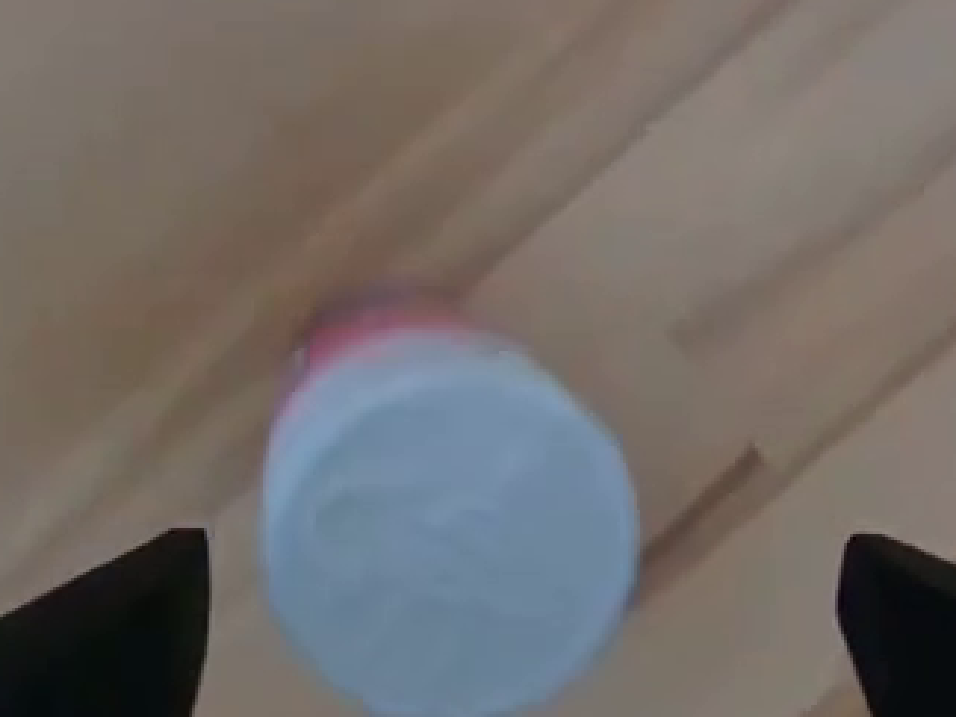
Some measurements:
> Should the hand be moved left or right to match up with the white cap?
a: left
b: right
a
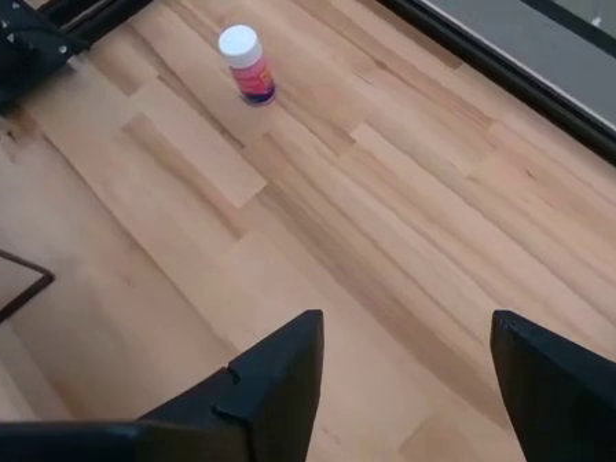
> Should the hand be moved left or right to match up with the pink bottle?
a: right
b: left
b
